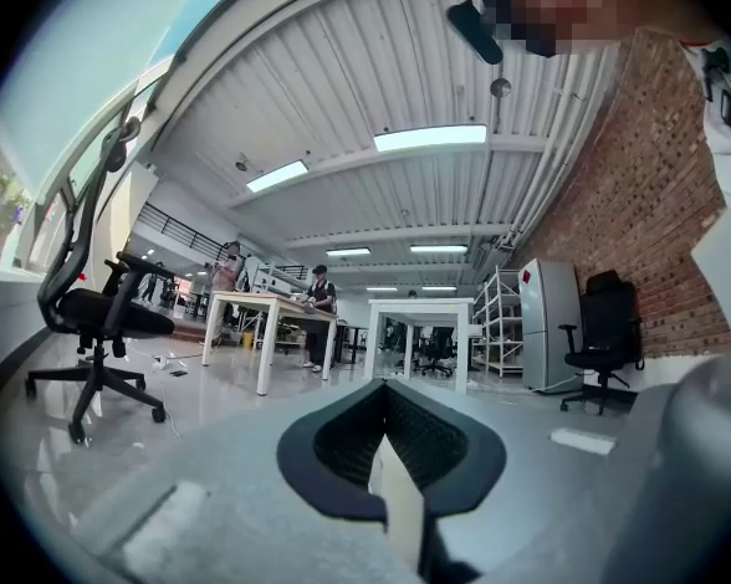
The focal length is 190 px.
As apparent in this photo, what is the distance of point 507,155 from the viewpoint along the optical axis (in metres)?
1.688

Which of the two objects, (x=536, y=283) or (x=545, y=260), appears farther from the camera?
(x=545, y=260)

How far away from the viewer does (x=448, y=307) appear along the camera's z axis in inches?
34.57

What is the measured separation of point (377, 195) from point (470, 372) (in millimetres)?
3576

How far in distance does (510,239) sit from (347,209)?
123.38 inches

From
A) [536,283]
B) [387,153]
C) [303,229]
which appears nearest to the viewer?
[536,283]

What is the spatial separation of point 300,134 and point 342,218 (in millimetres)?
1860

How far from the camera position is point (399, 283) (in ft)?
16.826

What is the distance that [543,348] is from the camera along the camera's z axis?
4.521 ft

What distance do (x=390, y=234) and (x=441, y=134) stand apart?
2.421 m

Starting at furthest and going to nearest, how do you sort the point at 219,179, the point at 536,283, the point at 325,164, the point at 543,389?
the point at 219,179 → the point at 325,164 → the point at 536,283 → the point at 543,389

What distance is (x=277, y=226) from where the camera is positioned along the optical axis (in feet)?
13.819

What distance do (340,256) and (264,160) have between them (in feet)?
9.552

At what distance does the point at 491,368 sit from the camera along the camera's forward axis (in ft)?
10.737

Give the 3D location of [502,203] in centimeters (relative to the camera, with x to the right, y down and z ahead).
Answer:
(225.3, -148.4, 248.5)

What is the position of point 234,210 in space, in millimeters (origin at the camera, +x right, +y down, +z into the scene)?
(-2948, -1786, 3607)

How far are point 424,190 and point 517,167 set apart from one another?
4.630ft

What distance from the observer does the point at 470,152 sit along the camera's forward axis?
5.978 ft

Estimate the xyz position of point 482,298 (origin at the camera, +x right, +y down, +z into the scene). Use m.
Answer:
(3.065, 0.191, 4.404)

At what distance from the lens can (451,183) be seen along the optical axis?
7.851 ft

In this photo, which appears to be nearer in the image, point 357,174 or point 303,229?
point 357,174

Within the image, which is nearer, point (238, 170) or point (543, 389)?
point (543, 389)

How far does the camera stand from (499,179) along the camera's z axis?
6.835 ft
